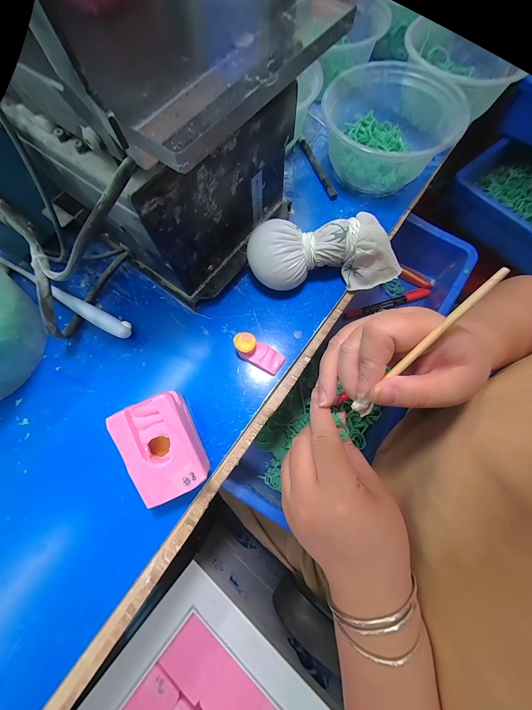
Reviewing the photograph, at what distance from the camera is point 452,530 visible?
17.8 centimetres

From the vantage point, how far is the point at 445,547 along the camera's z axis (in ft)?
0.576

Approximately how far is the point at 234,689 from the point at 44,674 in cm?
25.7

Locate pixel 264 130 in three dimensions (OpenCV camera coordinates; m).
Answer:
(-0.001, -0.162, 0.178)

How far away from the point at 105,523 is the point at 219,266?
23.6 cm

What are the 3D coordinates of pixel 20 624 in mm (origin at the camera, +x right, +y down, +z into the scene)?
(-173, 189, 174)

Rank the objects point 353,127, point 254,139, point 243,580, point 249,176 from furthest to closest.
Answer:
point 243,580 → point 353,127 → point 249,176 → point 254,139

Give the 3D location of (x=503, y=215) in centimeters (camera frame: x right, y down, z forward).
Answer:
(41.2, -24.2, 43.1)

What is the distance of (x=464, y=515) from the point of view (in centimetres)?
17.6

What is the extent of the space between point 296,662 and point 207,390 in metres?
0.352

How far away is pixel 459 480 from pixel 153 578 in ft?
0.791

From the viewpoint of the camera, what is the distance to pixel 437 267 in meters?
0.382

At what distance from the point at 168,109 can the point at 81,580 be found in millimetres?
298

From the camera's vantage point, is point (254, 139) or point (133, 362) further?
point (133, 362)

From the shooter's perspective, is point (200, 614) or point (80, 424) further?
point (200, 614)

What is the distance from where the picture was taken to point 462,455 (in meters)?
0.191

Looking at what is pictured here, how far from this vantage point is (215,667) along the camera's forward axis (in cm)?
30.5

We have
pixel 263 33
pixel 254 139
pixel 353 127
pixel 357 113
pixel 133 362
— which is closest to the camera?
pixel 263 33

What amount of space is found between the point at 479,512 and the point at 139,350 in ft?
0.975

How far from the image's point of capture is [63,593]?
0.592 feet

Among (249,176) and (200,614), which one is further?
(200,614)

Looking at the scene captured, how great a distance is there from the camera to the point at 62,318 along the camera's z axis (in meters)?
0.246

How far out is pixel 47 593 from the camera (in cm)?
18.0
